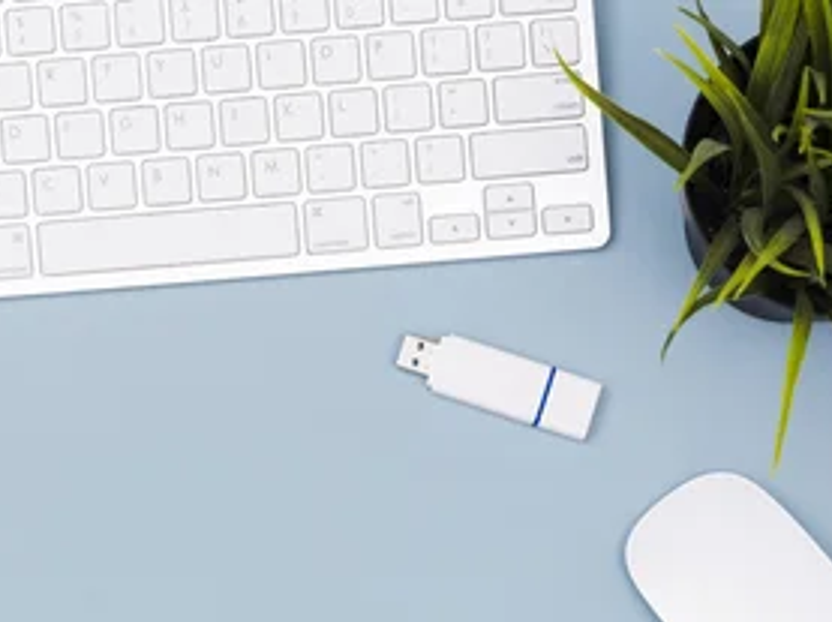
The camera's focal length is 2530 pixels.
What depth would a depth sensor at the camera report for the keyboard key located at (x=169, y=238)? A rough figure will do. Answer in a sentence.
The distance from the camera to the keyboard key located at (x=169, y=238) is 830 millimetres.
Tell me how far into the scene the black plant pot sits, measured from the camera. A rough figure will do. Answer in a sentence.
In camera coordinates, the black plant pot has a depth of 807 millimetres.
